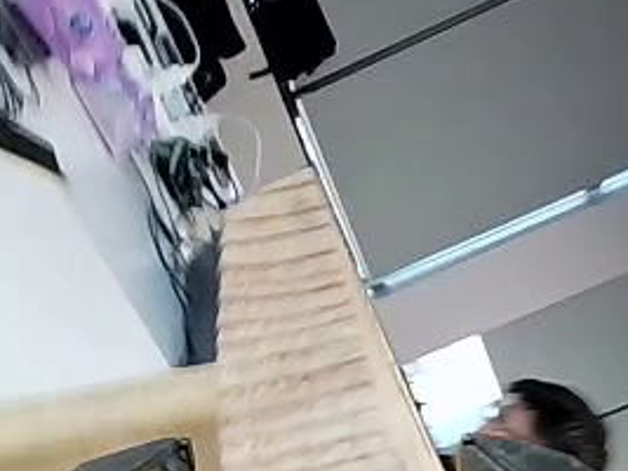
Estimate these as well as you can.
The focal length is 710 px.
**Question:** At what distance from the camera does the spot at pixel <149, 255> appear? (in cm)
**Answer:** 82.3 centimetres.

**Question:** Between the spot at pixel <370, 368> and the spot at pixel <351, 279>, what's closest to the camera?
**Answer:** The spot at pixel <370, 368>.

**Question:** How far into the scene is the spot at pixel <177, 460>, counting from the camera? (in cm)
**Answer:** 10.2 centimetres.

